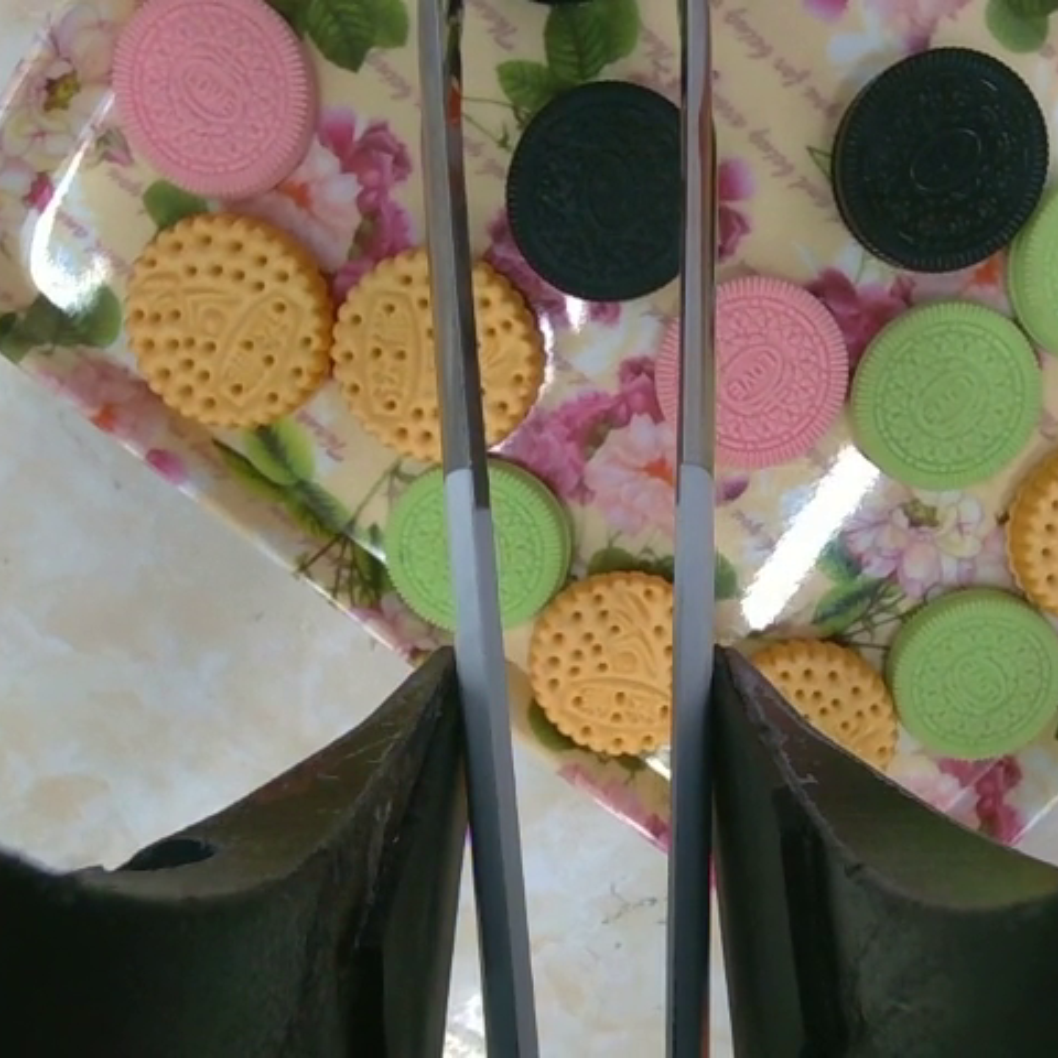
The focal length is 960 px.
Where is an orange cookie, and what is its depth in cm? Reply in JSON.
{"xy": [382, 331], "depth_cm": 21.6}
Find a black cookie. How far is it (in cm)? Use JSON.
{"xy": [940, 144], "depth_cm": 20.4}
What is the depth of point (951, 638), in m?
0.236
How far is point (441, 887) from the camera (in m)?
0.104
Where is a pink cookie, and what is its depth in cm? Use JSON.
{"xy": [212, 82], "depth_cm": 20.9}
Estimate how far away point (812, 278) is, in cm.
22.3
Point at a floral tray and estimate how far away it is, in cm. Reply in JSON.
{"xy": [843, 545], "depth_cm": 23.9}
